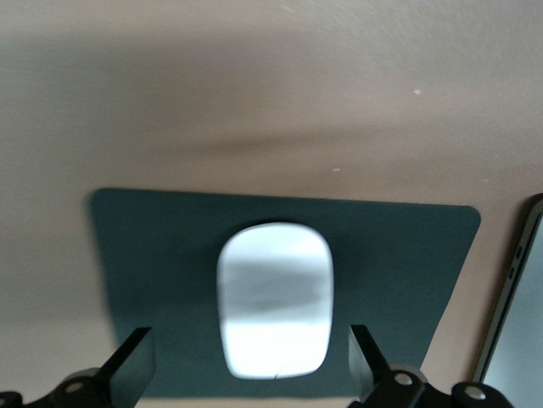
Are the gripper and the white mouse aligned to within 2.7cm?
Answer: yes
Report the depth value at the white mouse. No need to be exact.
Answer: 18cm
